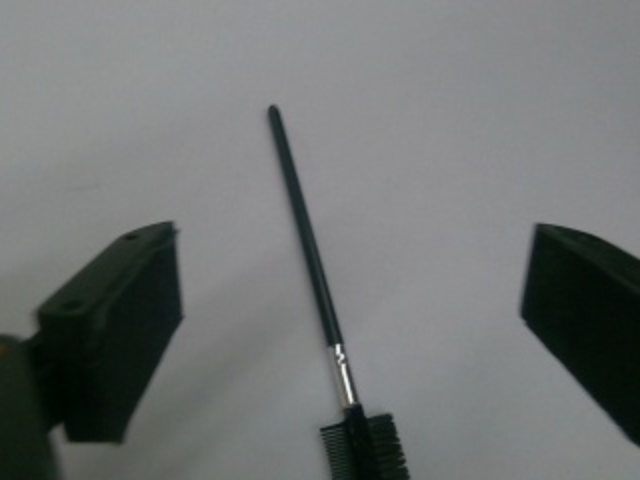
> Under 5 inches from the camera, the spot at pixel [473, 235]?
(A) No
(B) Yes
A
> what is distance of the spot at pixel [479, 251] to the camera
(A) 7.7 inches
(B) 28.9 inches
(C) 4.0 inches
(D) 14.9 inches
A
> how far the spot at pixel [373, 359] from the spot at pixel [355, 337]
In inches, please.
0.4 inches
